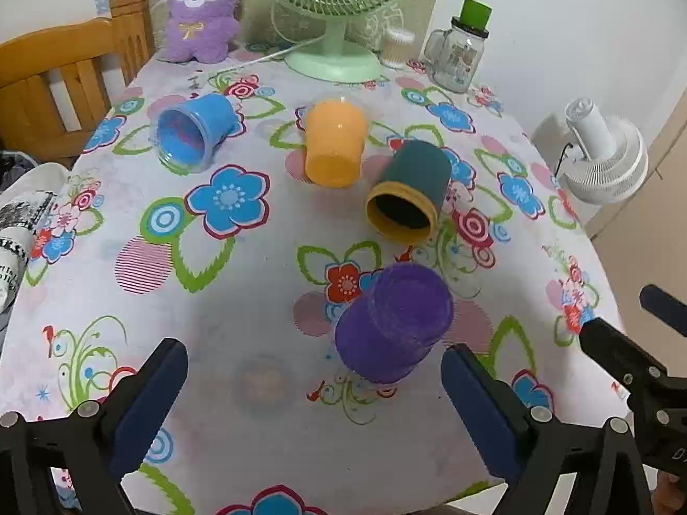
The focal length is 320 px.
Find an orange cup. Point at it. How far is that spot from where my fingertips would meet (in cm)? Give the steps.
Where the fingertips would meet: at (311, 334), depth ≈ 13.1 cm
Orange cup: at (335, 141), depth ≈ 29.4 cm
Ahead = object depth - fingertip depth = 29.4 - 13.1 = 16.3 cm
Right of the fingertips ≈ 2.3 cm
Down from the fingertips ≈ -13.8 cm
Distance = √(ahead² + right² + down²) = √(16.3² + 2.3² + (-13.8)²) = 21.5 cm
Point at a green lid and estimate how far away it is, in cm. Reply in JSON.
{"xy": [476, 14], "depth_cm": 39.0}
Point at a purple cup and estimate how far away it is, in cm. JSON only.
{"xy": [393, 323], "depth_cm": 17.1}
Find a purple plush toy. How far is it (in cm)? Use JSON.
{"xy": [202, 13], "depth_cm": 40.8}
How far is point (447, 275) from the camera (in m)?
0.287
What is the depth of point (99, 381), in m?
0.198
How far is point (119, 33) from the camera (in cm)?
44.0
